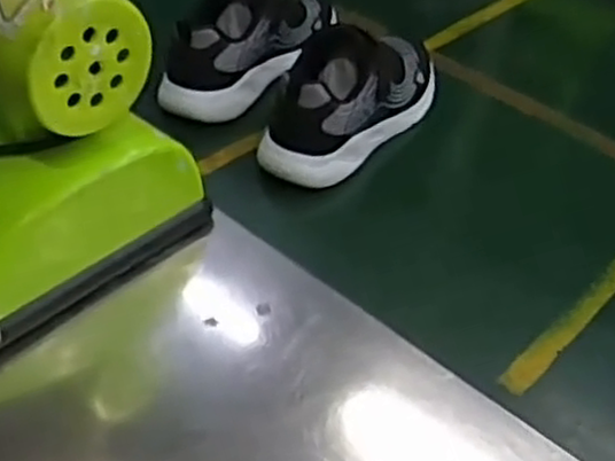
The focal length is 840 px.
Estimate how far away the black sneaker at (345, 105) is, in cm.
81.2
